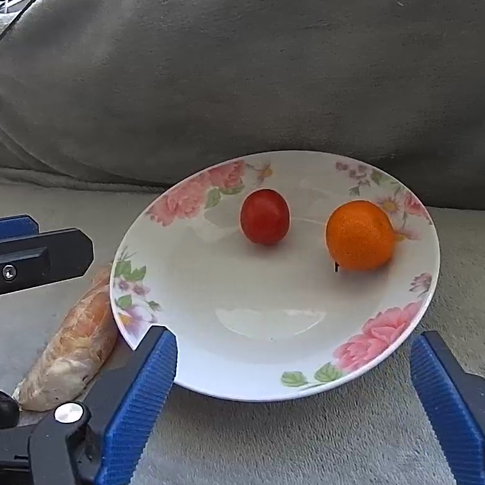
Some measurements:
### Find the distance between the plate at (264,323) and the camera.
Close to 20.1 cm.

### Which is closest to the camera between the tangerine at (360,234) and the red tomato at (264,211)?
It's the tangerine.

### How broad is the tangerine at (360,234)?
It's about 3.7 cm across.

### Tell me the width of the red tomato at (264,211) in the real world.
3.0 cm, roughly.

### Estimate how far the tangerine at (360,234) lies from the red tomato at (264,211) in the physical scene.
Best guess: 6.1 cm.

